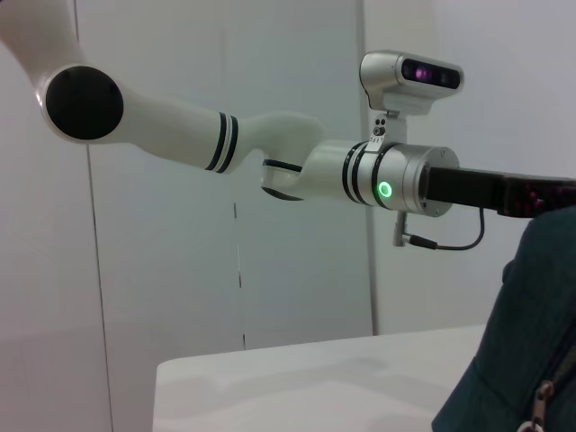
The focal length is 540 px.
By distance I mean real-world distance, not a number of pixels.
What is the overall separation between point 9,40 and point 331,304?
3.306 ft

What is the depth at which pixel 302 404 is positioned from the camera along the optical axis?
61.3cm

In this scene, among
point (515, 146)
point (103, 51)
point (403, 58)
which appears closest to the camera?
point (403, 58)

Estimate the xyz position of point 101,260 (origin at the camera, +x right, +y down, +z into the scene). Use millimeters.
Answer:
(-438, 97, 1244)

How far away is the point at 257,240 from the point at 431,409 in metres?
0.745

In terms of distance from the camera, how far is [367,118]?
4.011ft

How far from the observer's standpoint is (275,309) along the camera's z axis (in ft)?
4.289

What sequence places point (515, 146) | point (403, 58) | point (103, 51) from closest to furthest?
point (403, 58) → point (515, 146) → point (103, 51)

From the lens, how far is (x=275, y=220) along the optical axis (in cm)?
127.2

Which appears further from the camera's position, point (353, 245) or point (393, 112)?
point (353, 245)

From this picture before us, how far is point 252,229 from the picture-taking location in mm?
1269

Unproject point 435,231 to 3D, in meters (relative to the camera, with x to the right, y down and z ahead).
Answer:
(0.273, 0.027, 1.057)

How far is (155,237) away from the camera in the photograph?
124.7cm

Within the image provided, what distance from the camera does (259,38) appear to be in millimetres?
1175

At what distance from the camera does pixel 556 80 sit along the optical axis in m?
0.741

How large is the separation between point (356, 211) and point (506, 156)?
0.495 meters

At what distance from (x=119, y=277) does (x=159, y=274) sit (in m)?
0.091

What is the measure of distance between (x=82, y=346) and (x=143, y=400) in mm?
190

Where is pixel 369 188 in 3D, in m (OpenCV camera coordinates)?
(0.061, -0.024, 0.443)

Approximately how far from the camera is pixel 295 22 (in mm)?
1180

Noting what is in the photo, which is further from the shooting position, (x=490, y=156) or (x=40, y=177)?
(x=40, y=177)

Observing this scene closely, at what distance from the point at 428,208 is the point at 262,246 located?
2.893 feet

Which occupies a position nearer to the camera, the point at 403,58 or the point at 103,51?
the point at 403,58
